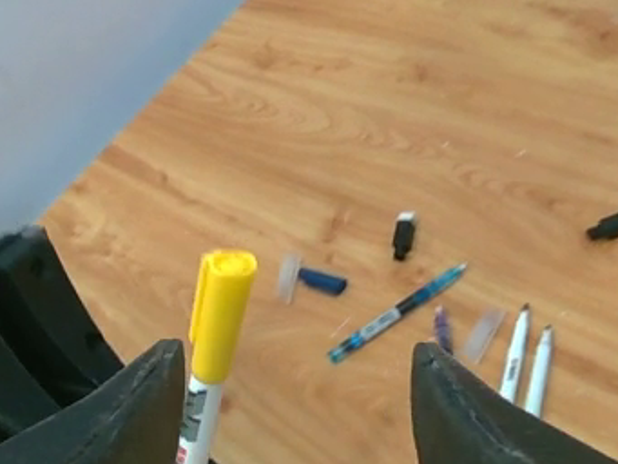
Operator: Moving leftward in the image from the yellow cap @ x=225, y=269, is the gripper heading away from or toward the blue-capped pen @ x=443, y=281?
Robot: Away from.
Operator: Hauling the yellow cap @ x=225, y=269 over to the white pen @ x=515, y=354, which side of the yellow cap @ x=225, y=269 is the leading side, left or right?
Robot: Right.
